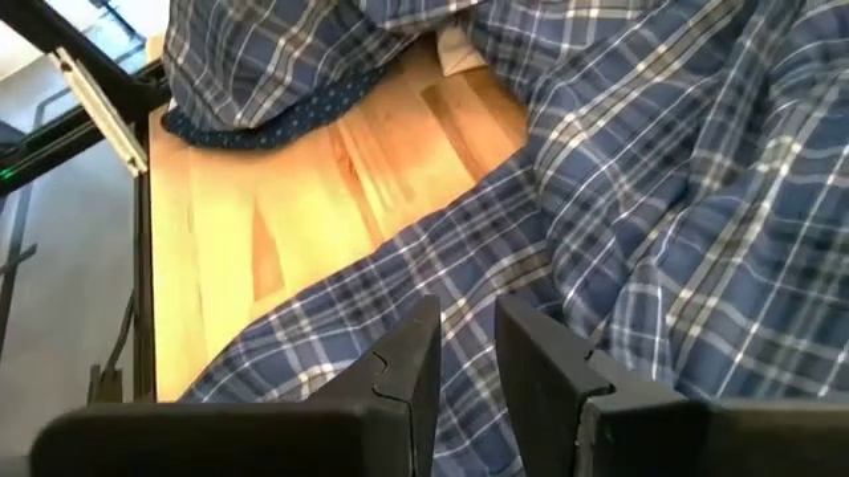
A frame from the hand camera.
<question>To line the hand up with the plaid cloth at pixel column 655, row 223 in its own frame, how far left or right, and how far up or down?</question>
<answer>right by 5.6 inches, then down by 1.4 inches</answer>
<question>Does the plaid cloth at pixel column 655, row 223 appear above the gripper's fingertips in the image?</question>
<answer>yes</answer>
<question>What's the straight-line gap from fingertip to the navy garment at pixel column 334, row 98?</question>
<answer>approx 15.0 inches</answer>
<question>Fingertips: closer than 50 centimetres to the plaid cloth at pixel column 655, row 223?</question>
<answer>yes</answer>
